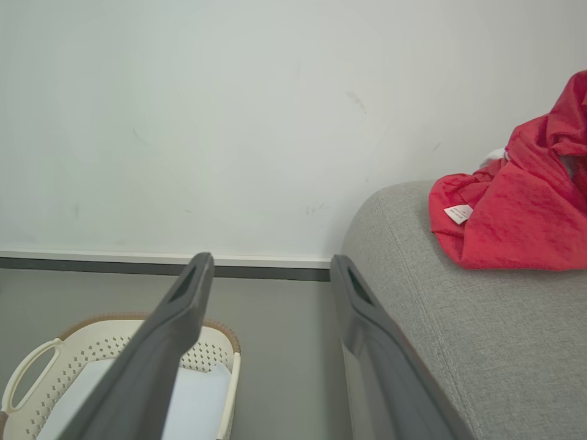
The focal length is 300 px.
Q1. Based on this photo, what's the distance between the point at (x=145, y=18) and the clothing seen at (x=527, y=214)? Reply in plain English.
A1. approx 60.3 centimeters

Q2. distance the point at (x=96, y=190) and the point at (x=384, y=204)
Reply in plain English.
A2. ~62.5 centimeters

Q3. The point at (x=96, y=190) — depth? Reply in plain English.
A3. It's roughly 65.8 centimeters from the lens.

Q4. What is the distance between the camera and the clothing seen at (x=527, y=214)? Reply in plain English.
A4. The camera is 26.2 centimeters from the clothing seen at (x=527, y=214).

Q5. i need the depth for the point at (x=145, y=18)
Reply in plain English.
A5. I'd say 49.5 centimeters.

Q6. Give the range difference of the point at (x=241, y=122) relative to the point at (x=384, y=204). Reply in plain English.
A6. The point at (x=241, y=122) sits 13.7 centimeters further back.

Q7. Quick check: how far is the point at (x=398, y=390) from the point at (x=66, y=140)? Reply in plain English.
A7. Around 76.6 centimeters.

